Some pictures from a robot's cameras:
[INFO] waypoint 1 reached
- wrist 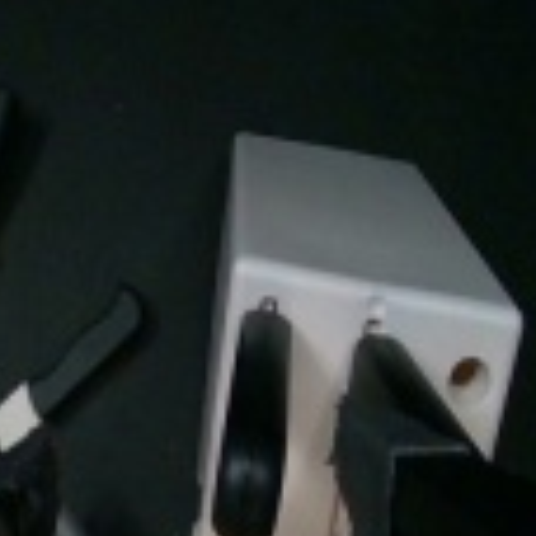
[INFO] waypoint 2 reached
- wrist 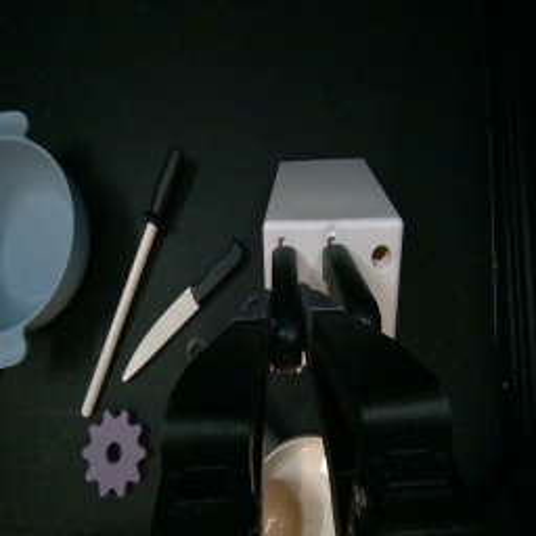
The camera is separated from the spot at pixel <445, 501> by 64 mm.
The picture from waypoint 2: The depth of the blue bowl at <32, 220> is 307 mm.
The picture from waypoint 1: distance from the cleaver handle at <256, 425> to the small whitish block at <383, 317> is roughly 52 mm
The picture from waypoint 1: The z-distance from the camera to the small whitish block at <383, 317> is 181 mm.
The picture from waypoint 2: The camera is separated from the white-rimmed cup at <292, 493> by 252 mm.
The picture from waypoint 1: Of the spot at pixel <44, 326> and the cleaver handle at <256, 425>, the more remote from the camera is the spot at pixel <44, 326>.
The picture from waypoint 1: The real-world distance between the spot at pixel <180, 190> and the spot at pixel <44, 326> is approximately 74 mm.
